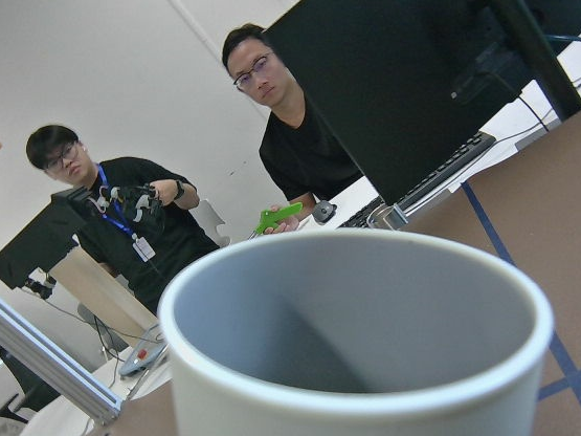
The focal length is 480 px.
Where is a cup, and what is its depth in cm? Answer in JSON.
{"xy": [347, 361], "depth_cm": 15.3}
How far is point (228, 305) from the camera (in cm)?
13.7
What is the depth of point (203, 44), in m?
2.50
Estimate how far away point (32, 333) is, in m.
0.90
